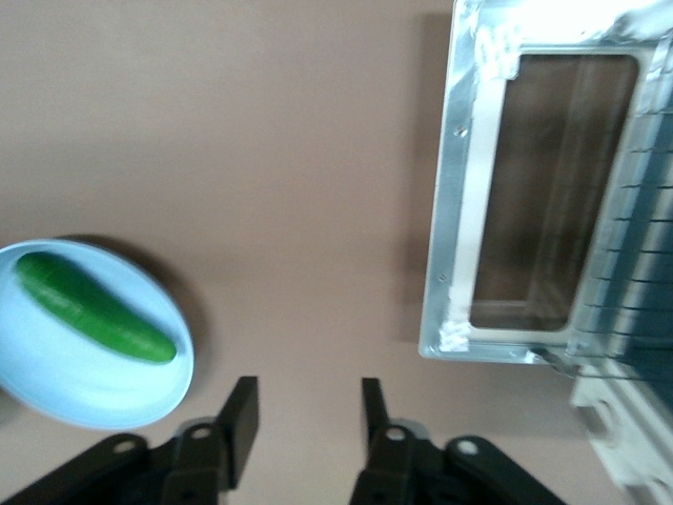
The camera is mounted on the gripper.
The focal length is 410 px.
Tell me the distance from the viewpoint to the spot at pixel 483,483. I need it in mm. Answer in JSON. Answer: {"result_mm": 88}
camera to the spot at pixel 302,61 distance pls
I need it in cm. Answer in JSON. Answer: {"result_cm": 31.2}
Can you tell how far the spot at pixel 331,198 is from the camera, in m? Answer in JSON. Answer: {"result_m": 0.356}
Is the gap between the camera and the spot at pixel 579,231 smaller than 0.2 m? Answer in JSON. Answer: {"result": false}
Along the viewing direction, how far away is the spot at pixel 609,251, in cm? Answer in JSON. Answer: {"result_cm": 31.7}
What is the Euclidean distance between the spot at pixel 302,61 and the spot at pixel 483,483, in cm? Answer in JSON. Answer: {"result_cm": 30.6}
